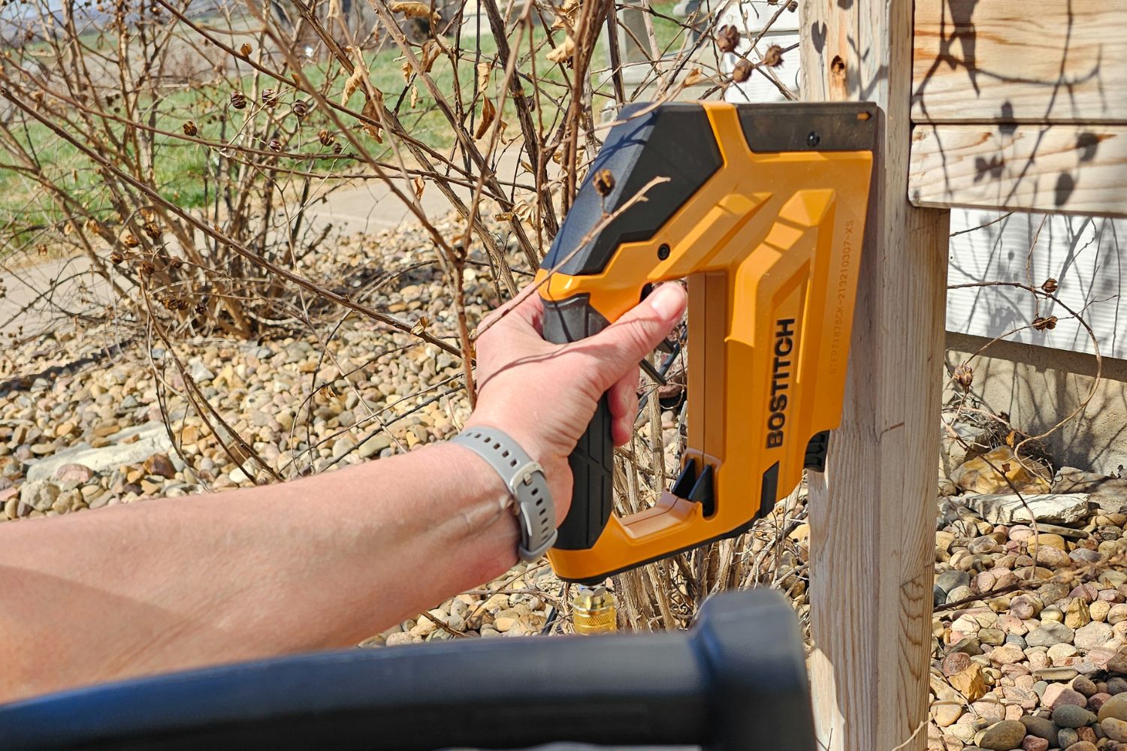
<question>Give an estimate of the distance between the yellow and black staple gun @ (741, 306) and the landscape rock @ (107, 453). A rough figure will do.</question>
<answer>140 cm.</answer>
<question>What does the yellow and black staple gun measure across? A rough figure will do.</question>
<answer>17 cm.</answer>
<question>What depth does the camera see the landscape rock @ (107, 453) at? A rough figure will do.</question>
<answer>206 cm.</answer>
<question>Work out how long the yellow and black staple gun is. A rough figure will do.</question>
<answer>25 cm.</answer>
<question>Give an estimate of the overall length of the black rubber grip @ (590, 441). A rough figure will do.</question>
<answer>14 cm.</answer>
